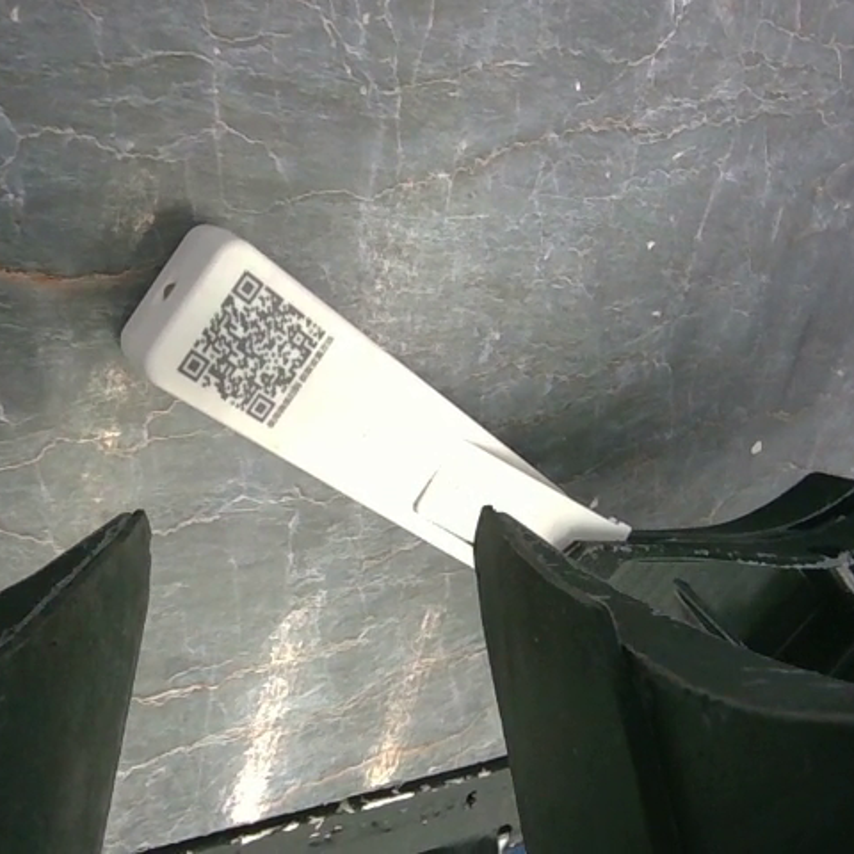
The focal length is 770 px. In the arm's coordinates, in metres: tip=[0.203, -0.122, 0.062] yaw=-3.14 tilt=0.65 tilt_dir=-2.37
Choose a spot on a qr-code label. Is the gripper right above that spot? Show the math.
Qr-code label: pixel (262, 346)
Going straight down, the gripper lands at: (209, 424)
Gap right in the picture ~ 0.006 m
Gap up in the picture ~ 0.026 m
Picture right, in the arm's axes = (cos(yaw), sin(yaw)) = (cos(-3.14), sin(-3.14)) = (-1.000, -0.002)
Picture up, in the arm's axes = (-sin(yaw), cos(yaw)) = (0.002, -1.000)
Move = gap right * picture right + gap up * picture up = 0.006 * (-1.000, -0.002) + 0.026 * (0.002, -1.000) = (-0.006, -0.026) m
Goal = tip + move = (0.203, -0.122) + (-0.006, -0.026) = (0.197, -0.148) m
Length of the move = sqrt((-0.006)**2 + (-0.026)**2) = 0.027 m
Lined up (within 0.02 m)? 0.027 >= 0.02, so no
